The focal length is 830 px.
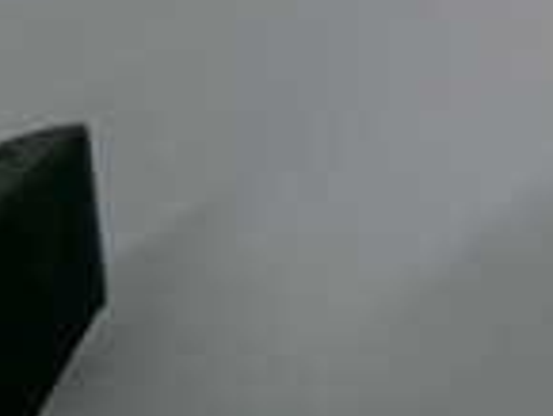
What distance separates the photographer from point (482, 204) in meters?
0.12

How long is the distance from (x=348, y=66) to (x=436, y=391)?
0.167ft

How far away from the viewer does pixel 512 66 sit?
12.9cm

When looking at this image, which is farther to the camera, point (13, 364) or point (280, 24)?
point (280, 24)

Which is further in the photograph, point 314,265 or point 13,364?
point 314,265

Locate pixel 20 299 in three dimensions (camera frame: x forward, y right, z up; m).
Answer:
(0.079, -0.023, -0.008)

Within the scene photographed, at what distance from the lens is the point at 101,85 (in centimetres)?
12.8

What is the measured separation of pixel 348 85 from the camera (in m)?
0.13

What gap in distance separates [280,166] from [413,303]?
28 millimetres

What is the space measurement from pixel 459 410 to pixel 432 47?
0.06 meters

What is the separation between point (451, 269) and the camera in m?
0.12

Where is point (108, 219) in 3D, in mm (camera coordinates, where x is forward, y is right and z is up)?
(120, -23, -1)

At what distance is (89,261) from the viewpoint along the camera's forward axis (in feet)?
0.31

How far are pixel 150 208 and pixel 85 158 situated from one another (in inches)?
1.18

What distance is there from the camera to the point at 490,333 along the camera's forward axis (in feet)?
0.37

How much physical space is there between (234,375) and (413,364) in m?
0.02

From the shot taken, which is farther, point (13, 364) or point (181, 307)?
point (181, 307)

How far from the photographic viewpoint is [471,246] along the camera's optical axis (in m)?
0.12

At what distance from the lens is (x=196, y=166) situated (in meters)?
0.12

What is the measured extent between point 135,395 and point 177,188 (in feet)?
0.09

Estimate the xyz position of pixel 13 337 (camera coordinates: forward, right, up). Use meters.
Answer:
(0.078, -0.023, -0.011)
